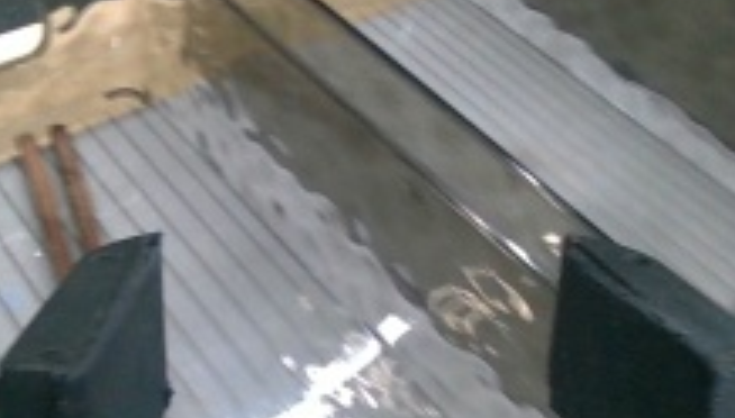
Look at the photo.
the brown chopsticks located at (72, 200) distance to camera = 250 mm
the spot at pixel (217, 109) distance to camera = 255 mm
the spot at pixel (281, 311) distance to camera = 239 mm
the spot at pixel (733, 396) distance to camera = 71 mm
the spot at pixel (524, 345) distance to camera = 188 mm
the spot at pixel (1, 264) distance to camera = 229 mm
